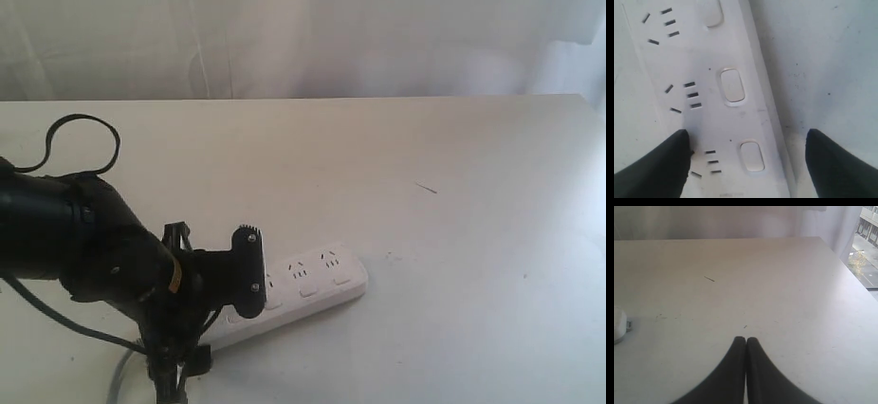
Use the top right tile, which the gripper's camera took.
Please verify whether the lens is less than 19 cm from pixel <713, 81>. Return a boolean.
True
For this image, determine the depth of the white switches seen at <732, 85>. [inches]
4.4
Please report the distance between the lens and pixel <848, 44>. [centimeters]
11.5
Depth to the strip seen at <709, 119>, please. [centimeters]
11.7
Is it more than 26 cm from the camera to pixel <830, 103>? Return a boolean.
False
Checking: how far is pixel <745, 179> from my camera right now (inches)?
4.7
